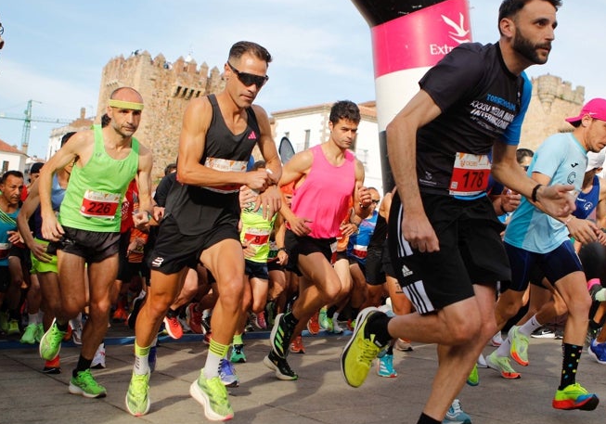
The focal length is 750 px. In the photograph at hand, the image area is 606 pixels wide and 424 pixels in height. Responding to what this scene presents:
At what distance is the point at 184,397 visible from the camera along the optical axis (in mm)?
5117

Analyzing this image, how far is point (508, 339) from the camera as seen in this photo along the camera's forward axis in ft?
21.6

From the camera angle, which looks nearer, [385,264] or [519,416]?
[385,264]

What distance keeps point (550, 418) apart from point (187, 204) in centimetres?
266

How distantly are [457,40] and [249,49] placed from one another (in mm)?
5346

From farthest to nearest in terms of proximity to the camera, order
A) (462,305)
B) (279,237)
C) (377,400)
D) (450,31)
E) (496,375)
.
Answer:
(450,31) > (279,237) > (496,375) > (377,400) > (462,305)

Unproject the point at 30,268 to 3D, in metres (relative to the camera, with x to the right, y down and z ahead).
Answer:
(-3.04, 0.62, 8.46)

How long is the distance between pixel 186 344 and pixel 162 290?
3.47m

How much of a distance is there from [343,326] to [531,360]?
3.36 meters

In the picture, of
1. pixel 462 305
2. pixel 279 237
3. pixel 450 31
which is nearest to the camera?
pixel 462 305

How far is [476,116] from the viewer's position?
369 centimetres

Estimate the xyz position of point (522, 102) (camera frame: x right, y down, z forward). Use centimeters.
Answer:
(115, -58, 391)

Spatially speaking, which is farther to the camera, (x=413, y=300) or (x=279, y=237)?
(x=279, y=237)

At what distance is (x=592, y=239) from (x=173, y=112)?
53018 mm

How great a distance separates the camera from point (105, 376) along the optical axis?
594 centimetres

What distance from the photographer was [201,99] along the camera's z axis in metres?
4.71

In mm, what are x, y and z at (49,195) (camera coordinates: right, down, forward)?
(-1882, -128, 5610)

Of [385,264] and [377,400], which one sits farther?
[377,400]

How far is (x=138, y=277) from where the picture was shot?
919cm

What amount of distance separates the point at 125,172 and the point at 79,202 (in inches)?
16.4

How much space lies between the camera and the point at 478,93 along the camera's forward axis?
11.9ft

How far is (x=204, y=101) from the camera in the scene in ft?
15.4

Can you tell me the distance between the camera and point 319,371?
6.53 metres
